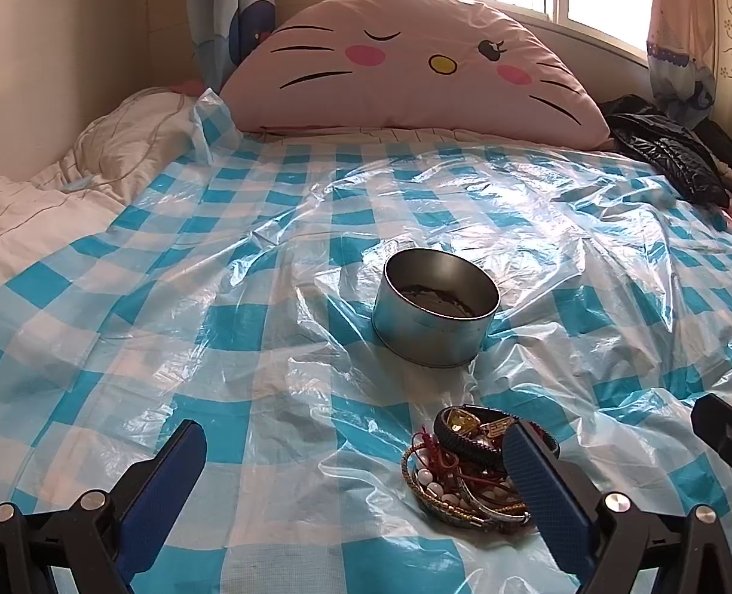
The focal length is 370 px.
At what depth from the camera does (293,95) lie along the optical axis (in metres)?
0.795

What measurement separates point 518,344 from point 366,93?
77.0 centimetres

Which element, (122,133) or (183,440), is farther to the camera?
(122,133)

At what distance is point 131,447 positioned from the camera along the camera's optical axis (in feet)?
0.560

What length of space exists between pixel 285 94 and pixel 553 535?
0.942 metres

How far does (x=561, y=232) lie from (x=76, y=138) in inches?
39.72

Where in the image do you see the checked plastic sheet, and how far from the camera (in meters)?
(116,362), 0.219 meters

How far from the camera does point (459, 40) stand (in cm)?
77.6

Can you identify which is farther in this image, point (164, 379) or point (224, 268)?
point (224, 268)

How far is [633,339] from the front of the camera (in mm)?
280

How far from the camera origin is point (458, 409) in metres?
0.221

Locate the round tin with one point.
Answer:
(436, 314)

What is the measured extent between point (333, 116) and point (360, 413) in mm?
820

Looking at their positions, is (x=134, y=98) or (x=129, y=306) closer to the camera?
(x=129, y=306)

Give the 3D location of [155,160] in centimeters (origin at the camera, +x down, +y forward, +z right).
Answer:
(-25.8, 56.2, -38.1)

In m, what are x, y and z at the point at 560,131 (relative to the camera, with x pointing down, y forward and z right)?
(-0.456, 0.830, 0.528)

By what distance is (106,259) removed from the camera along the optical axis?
309mm

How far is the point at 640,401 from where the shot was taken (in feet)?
0.753

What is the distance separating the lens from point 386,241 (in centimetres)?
40.9
